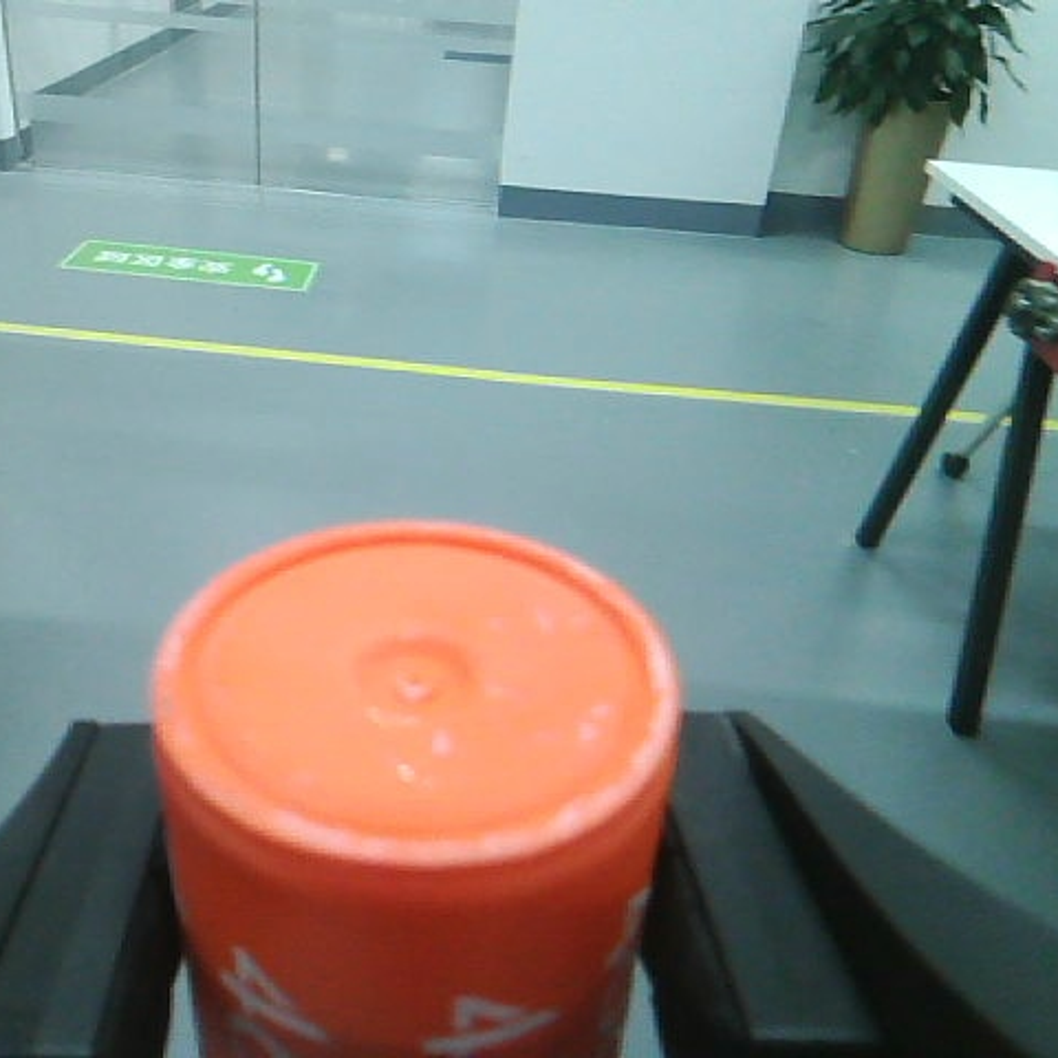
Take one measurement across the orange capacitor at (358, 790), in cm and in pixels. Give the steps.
True span ≈ 4.0 cm
Edge pixels: (162, 790), (671, 790)
Apparent span = 671 - 162 = 509 px
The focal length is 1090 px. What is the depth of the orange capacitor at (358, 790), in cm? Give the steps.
Depth = focal length · true span / apparent span = 1090 · 4.0 / 509 = 8.6 cm
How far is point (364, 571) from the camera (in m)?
0.098
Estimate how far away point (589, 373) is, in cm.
284.5
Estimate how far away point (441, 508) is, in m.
2.192
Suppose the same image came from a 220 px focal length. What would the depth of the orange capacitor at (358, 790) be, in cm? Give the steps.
Depth = focal length · true span / apparent span = 220 · 4.0 / 509 = 1.7 cm
